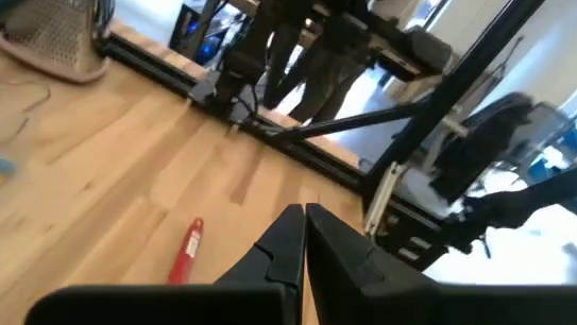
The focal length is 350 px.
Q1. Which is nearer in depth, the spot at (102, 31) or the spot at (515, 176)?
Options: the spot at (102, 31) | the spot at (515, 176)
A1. the spot at (102, 31)

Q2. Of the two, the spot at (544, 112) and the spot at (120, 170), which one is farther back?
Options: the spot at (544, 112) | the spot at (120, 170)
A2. the spot at (544, 112)

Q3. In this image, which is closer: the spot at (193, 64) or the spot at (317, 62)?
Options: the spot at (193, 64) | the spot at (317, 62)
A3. the spot at (317, 62)

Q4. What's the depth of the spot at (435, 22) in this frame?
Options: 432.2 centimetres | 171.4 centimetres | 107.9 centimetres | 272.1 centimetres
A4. 432.2 centimetres

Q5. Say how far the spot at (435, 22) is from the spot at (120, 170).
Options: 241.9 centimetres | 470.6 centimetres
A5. 470.6 centimetres

